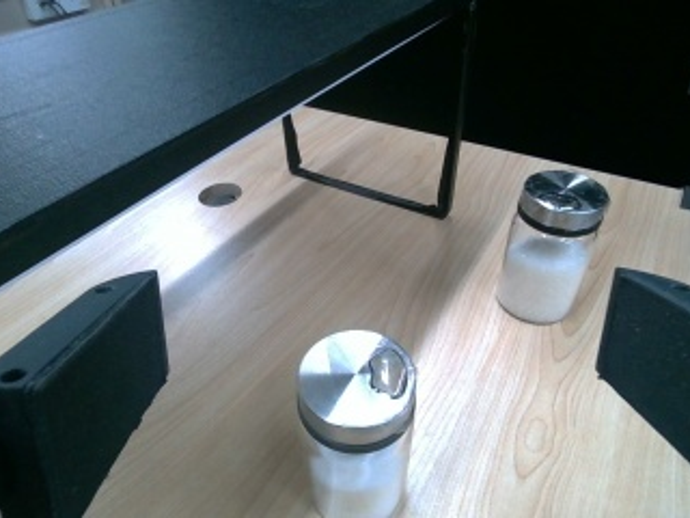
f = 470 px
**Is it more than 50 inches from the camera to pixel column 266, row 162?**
nope

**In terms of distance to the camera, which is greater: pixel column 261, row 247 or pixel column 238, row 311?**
pixel column 261, row 247

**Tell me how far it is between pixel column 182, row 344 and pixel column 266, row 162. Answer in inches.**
13.6

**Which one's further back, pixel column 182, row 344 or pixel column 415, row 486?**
pixel column 182, row 344

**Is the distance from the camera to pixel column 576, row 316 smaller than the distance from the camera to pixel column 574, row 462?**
nope

